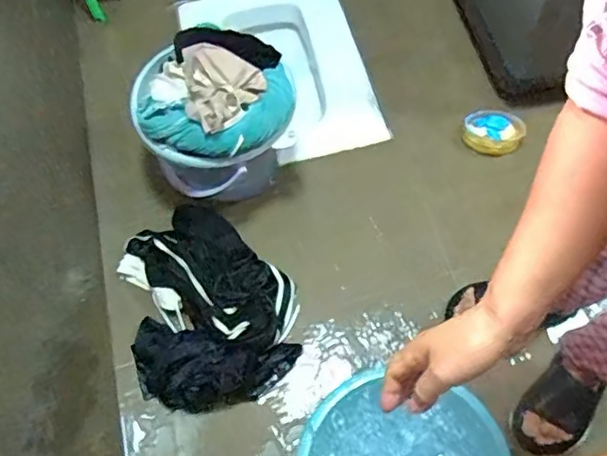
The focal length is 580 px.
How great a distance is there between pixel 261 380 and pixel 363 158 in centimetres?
53.9

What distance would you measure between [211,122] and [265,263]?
0.325 metres

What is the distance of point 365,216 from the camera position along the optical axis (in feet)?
4.121

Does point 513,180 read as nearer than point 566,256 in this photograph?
No

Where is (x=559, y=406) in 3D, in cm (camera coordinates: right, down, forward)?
(47.6, 33.2, 104.4)

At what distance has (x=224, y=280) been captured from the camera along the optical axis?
1.148m

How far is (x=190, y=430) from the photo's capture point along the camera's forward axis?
1093 mm

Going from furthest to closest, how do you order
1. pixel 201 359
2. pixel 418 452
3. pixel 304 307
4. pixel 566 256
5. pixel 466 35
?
pixel 466 35
pixel 304 307
pixel 201 359
pixel 418 452
pixel 566 256

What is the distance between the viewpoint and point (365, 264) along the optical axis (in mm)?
1217

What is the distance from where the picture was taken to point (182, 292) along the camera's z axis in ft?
3.682

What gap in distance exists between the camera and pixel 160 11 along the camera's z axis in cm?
155.5

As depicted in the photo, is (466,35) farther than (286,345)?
Yes

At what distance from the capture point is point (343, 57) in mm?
1502

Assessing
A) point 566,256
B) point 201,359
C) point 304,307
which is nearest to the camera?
point 566,256

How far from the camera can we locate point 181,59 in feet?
3.453

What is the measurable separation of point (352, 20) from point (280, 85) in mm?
521

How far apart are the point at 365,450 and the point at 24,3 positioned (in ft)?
3.967

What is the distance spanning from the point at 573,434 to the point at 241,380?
2.011ft

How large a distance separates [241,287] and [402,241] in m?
0.355

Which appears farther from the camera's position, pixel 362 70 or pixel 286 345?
pixel 362 70

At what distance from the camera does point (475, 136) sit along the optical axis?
4.156 ft

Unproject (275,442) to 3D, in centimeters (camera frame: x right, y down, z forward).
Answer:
(-5.0, 39.3, 106.4)

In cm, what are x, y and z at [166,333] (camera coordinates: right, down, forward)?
(-26.2, 20.2, 112.5)
